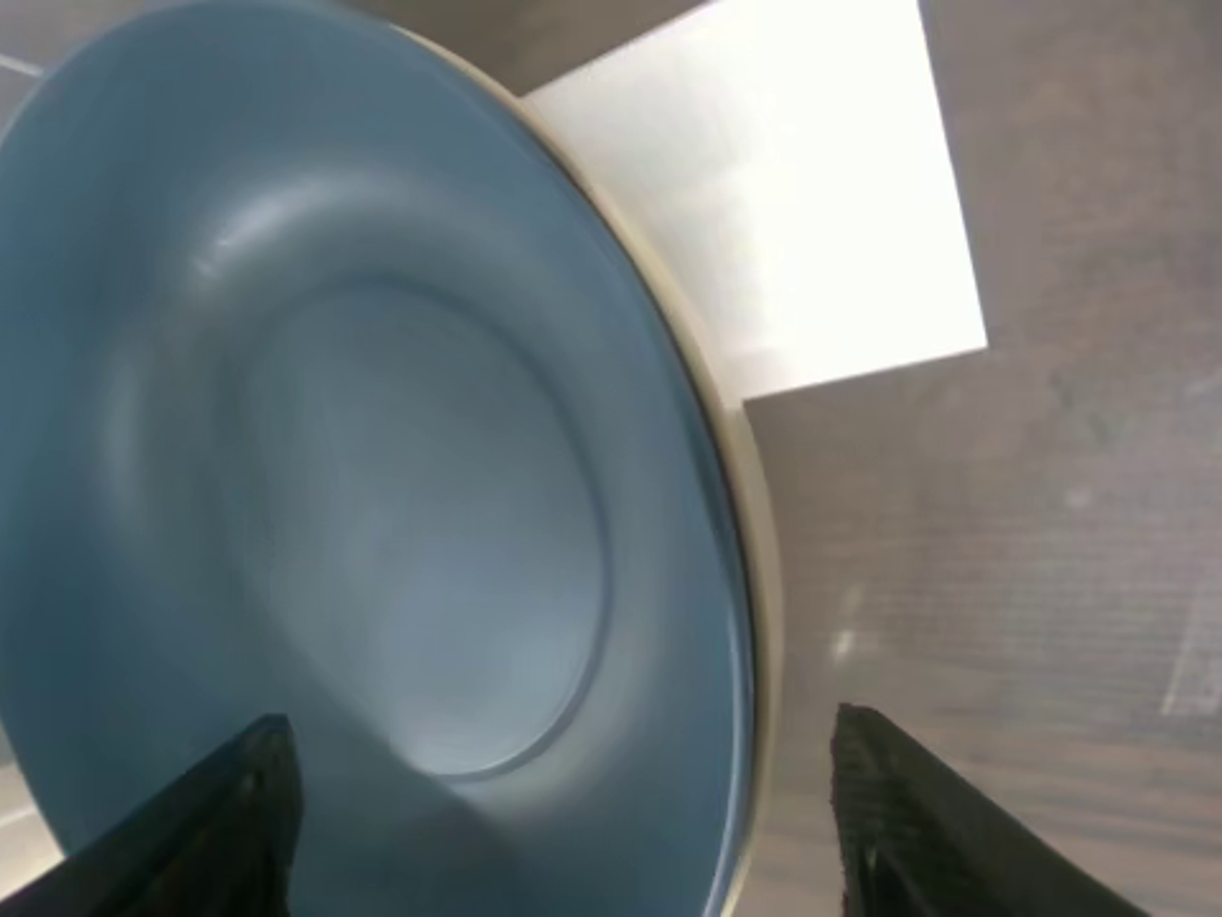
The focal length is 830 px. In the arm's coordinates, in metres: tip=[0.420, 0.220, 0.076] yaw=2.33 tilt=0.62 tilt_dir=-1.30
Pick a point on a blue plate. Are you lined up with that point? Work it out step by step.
Blue plate: at (334, 472)
Going straight down, the gripper lands at: (766, 582)
Error right in the image ≈ -0.104 m
Error up in the image ≈ 0.014 m
Image right, in the arm's axes = (cos(yaw), sin(yaw)) = (cos(2.33), sin(2.33)) = (-0.688, 0.725)
Image up, in the arm's axes = (-sin(yaw), cos(yaw)) = (-0.725, -0.688)
Move = error right × image right + error up × image up = -0.104 × (-0.688, 0.725) + 0.014 × (-0.725, -0.688) = (0.061, -0.085) m
Target = tip + move = (0.420, 0.220) + (0.061, -0.085) = (0.481, 0.135) m
Length of the move = √(0.061² + (-0.085)²) = 0.105 m
Lined up (within 0.02 m)? 0.105 ≥ 0.02, so no
